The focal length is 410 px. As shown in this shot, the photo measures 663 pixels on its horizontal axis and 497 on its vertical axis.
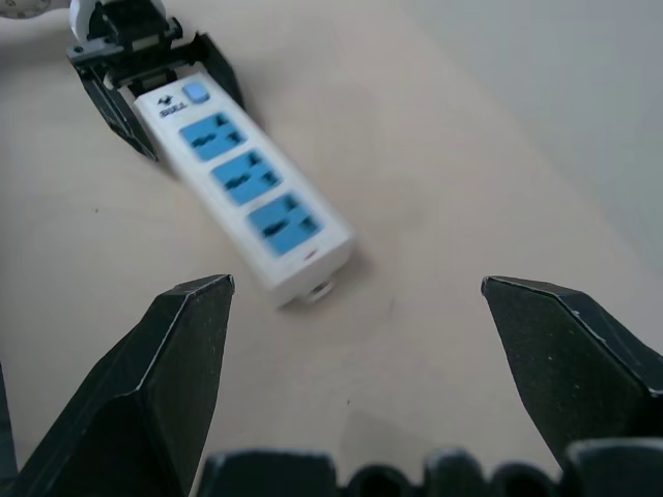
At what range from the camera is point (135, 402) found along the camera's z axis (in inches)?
2.29

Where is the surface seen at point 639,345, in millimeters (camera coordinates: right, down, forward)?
(50, 15, 64)

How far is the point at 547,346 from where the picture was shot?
0.253 feet

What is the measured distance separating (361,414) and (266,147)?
0.558 feet

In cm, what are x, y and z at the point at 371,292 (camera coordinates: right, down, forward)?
(2.8, 2.7, 25.2)

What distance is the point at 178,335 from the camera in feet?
0.226

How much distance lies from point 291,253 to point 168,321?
0.509 ft

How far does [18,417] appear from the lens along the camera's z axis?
20.5 centimetres

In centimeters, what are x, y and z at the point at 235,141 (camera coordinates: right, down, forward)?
(-6.0, -7.0, 26.8)

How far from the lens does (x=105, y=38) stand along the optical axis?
0.876 feet

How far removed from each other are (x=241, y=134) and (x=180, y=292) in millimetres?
208

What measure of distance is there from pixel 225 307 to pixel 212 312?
11mm

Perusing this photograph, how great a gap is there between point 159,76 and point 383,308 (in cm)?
22.7

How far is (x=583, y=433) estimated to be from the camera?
0.068 meters

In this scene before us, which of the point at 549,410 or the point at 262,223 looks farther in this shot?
the point at 262,223

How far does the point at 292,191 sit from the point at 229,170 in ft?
0.137

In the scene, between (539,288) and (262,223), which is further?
(262,223)

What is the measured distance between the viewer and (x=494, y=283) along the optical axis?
0.098m

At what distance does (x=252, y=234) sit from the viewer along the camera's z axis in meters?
0.229

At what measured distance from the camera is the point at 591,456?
4.9 centimetres

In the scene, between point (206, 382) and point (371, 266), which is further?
point (371, 266)
